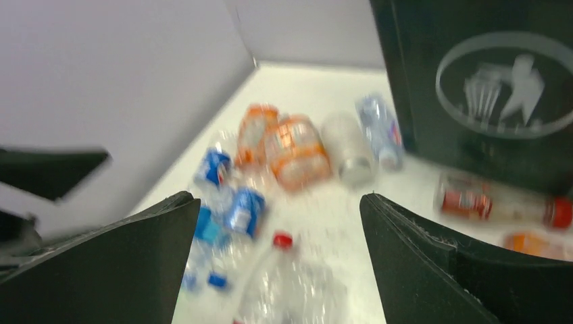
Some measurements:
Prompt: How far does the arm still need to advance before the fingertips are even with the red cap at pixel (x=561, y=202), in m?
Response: about 0.106 m

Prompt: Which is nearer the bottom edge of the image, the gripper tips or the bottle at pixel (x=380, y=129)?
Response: the gripper tips

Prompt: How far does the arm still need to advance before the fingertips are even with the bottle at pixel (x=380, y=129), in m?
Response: about 0.310 m

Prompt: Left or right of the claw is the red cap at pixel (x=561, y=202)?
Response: right

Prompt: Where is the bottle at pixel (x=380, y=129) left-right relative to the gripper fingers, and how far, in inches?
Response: 7.1 in right

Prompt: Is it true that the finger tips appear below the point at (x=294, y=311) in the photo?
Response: no

